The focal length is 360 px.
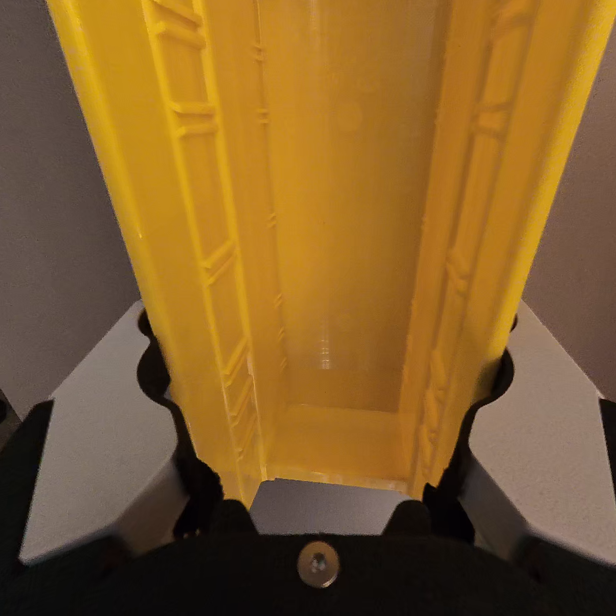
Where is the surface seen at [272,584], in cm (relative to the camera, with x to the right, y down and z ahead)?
(-0.5, 3.7, 4.8)

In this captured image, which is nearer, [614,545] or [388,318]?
[614,545]

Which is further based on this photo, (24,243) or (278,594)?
(24,243)

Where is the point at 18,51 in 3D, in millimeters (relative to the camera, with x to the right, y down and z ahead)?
(-131, -117, 174)

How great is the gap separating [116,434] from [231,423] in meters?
0.088

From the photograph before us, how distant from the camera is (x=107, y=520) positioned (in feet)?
0.199

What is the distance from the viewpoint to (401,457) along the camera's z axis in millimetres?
210

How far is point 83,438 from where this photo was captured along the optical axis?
0.075 m

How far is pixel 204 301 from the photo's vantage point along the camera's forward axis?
12.7 centimetres

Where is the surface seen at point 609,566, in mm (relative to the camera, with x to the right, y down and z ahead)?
(45, 39, 50)

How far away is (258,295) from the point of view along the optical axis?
0.573 feet

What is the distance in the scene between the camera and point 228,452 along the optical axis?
16.2 cm

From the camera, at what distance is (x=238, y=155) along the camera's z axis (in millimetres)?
141

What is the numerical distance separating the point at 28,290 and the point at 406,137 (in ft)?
0.814

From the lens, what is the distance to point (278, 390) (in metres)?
0.222

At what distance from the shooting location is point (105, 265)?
0.730ft

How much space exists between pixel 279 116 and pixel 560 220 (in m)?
0.142

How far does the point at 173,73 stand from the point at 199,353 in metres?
0.085

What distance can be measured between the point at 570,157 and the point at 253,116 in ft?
0.459

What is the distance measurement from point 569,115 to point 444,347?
0.081 metres
